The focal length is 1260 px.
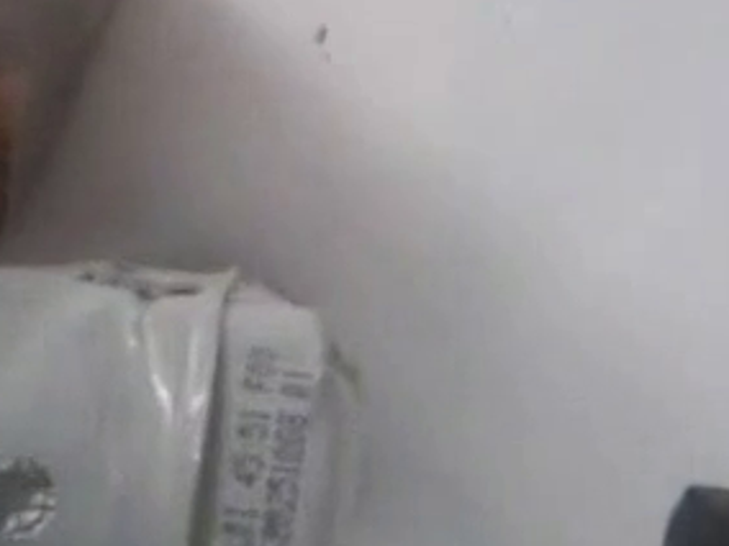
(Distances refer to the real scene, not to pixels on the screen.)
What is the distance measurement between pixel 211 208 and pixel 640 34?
0.277 feet

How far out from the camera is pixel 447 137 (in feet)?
0.761

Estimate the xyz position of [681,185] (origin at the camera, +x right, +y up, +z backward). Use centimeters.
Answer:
(5.7, 1.6, -23.4)

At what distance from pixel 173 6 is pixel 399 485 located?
9.7 centimetres

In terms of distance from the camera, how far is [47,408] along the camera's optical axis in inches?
4.84

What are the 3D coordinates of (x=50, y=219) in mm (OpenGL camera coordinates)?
(-57, 10, -227)

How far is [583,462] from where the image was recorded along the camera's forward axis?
230mm

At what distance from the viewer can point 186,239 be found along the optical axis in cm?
22.8

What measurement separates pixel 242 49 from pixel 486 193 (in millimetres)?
52

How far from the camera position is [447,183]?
231mm

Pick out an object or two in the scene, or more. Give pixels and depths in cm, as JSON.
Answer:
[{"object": "table", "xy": [548, 132], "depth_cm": 23.3}, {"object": "small white-blue carton", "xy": [124, 516], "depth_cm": 12.2}]

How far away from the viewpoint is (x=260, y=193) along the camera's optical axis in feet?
0.753

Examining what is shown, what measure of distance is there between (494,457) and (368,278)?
0.129 feet

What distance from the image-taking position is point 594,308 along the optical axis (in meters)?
0.232

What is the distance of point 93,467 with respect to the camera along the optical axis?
0.122m
